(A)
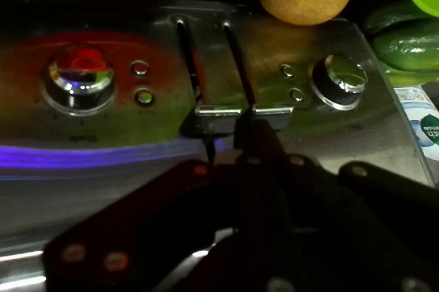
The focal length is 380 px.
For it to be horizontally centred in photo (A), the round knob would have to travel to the left.
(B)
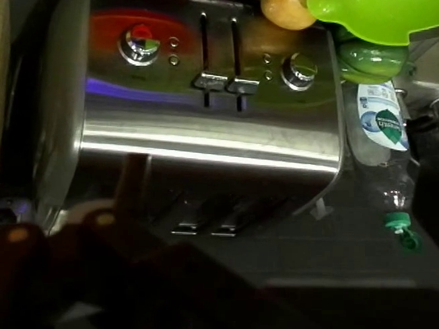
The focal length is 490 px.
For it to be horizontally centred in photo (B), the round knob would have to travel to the right.
